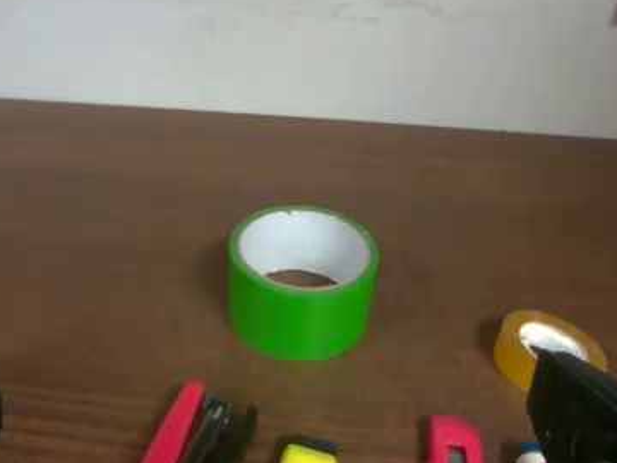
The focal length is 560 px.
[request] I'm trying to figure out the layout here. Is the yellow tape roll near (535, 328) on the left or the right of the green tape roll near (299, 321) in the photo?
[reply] Right.
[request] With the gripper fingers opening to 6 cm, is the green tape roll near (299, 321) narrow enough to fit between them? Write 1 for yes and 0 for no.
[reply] 0
